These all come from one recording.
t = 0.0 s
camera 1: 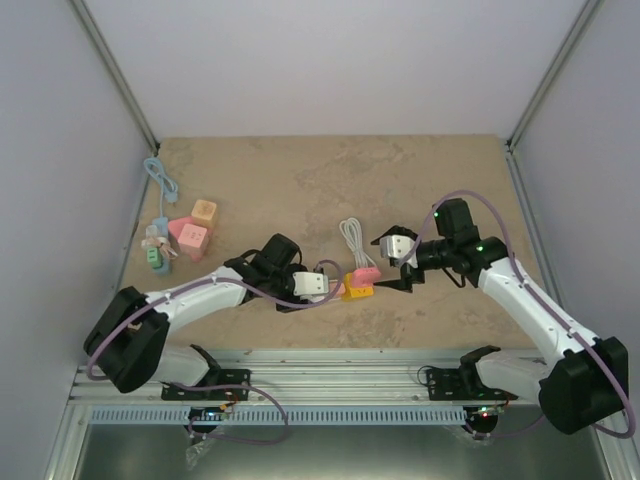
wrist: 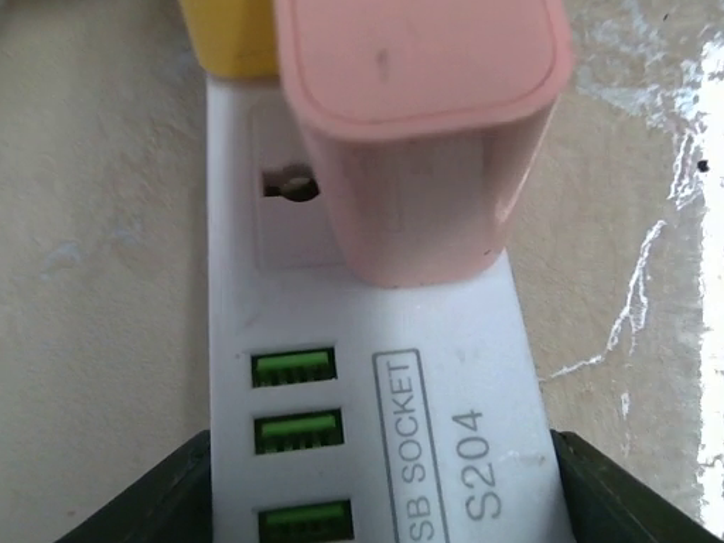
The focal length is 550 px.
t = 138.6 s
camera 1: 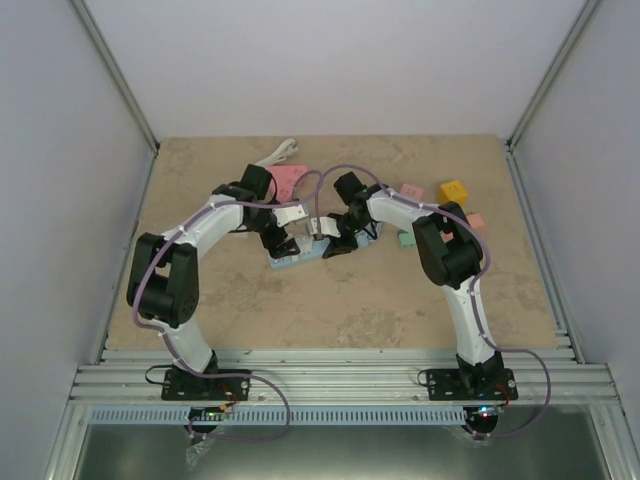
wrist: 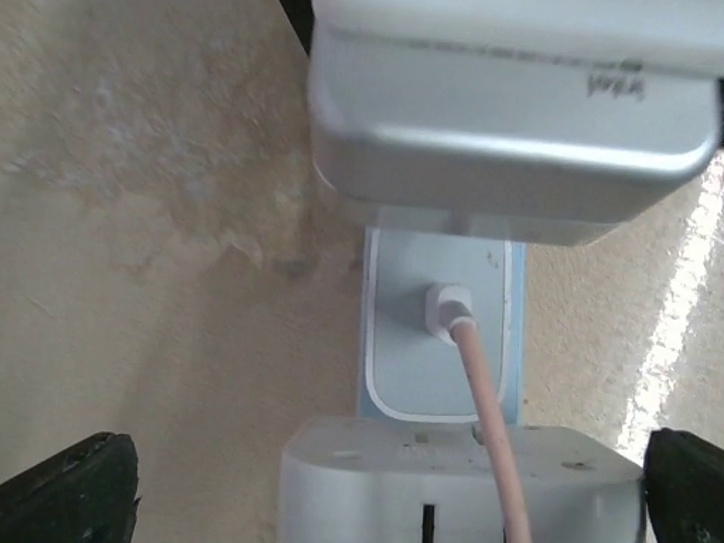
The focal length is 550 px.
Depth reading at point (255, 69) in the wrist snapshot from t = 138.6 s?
0.182 m
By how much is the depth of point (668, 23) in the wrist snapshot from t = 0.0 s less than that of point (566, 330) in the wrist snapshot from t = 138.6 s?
0.036 m
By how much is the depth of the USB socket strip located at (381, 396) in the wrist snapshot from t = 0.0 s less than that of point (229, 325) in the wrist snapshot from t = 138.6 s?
0.094 m
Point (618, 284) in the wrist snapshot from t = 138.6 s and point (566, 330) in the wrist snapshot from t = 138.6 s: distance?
0.023 m
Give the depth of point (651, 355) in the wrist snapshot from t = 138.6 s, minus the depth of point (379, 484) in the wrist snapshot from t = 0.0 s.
0.099 m
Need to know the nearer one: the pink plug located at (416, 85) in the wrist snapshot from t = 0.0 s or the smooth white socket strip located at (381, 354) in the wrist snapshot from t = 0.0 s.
the pink plug
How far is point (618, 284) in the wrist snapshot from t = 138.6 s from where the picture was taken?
0.177 m
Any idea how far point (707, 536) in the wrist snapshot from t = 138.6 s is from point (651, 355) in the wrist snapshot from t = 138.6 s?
0.107 m
